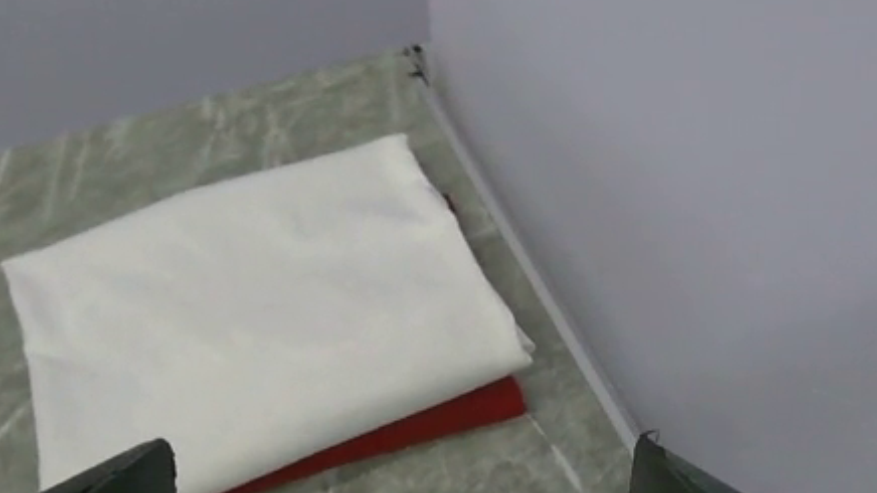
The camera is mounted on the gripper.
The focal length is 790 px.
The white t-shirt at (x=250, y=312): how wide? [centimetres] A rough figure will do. 27 cm, roughly.
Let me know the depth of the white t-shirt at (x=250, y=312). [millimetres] I'd estimate 469 mm.
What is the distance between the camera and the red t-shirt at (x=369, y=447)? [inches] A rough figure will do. It's roughly 18 in from the lens.
